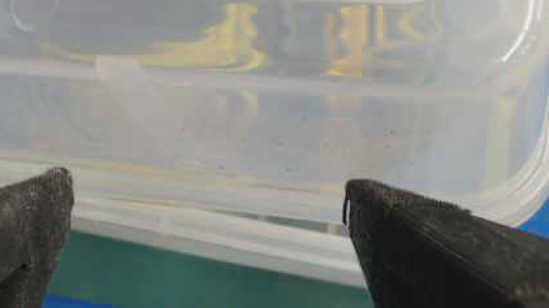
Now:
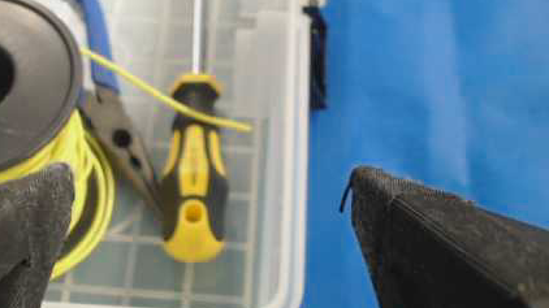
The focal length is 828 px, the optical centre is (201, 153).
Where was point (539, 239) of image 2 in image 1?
on the gripper
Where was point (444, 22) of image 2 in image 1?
out of view
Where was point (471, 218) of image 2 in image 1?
on the gripper
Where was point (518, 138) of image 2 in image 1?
out of view
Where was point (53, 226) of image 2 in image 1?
on the gripper
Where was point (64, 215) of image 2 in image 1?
on the gripper
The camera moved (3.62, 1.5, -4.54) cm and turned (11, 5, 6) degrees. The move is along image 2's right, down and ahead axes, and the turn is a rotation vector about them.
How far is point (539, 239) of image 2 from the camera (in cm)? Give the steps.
Same point in image 1: it moves with the camera, so can't triangulate
Estimated depth: about 11.3 cm
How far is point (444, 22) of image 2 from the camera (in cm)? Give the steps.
Same point in image 1: out of view, so can't triangulate
Estimated depth: about 42.9 cm
